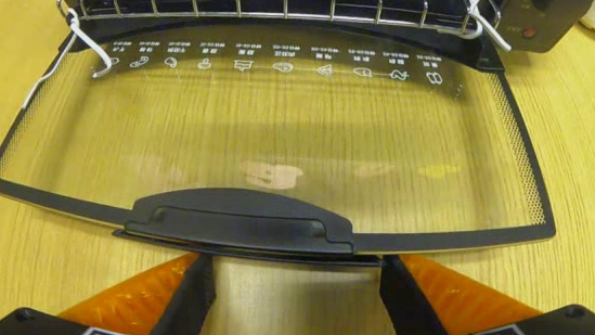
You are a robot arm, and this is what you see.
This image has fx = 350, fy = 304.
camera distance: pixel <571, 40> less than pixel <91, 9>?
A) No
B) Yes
A) No
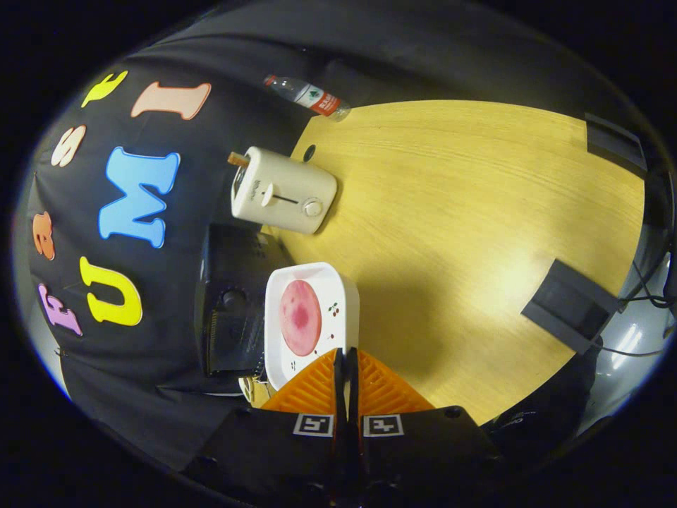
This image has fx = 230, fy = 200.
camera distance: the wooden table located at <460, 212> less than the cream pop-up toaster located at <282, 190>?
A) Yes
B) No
A) Yes
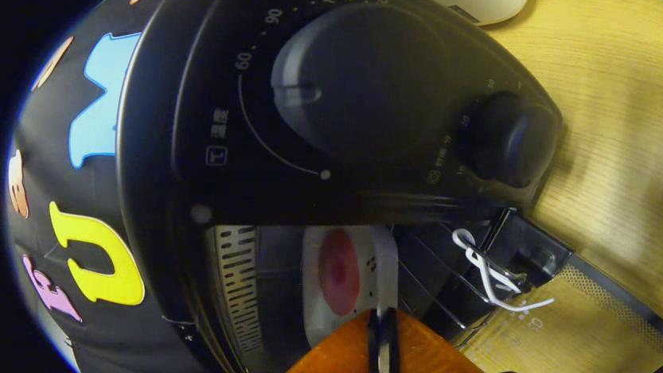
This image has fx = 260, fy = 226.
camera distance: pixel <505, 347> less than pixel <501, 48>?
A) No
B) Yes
A) No
